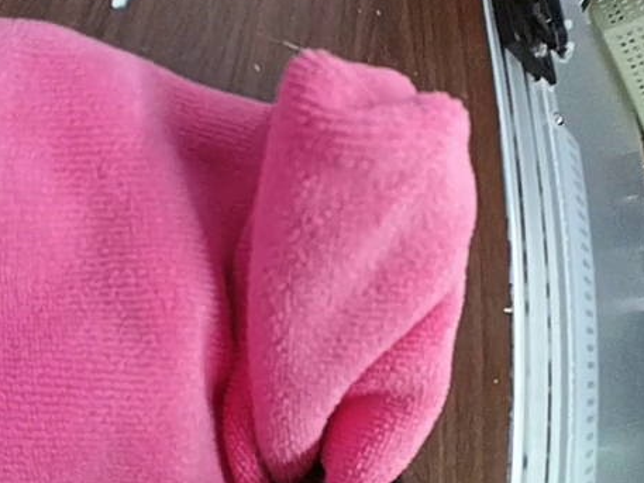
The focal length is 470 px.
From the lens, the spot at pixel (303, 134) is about 6.7 centimeters away.
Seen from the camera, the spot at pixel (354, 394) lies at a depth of 7.9 centimeters.
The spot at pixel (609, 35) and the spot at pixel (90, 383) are 68.8 centimeters apart.
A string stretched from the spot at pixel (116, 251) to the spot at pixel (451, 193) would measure 5.2 centimeters.
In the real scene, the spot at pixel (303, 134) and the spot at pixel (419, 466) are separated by 11.7 centimeters, point to point.
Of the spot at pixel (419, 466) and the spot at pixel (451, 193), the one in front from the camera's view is the spot at pixel (451, 193).
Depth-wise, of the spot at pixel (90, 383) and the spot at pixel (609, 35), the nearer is the spot at pixel (90, 383).
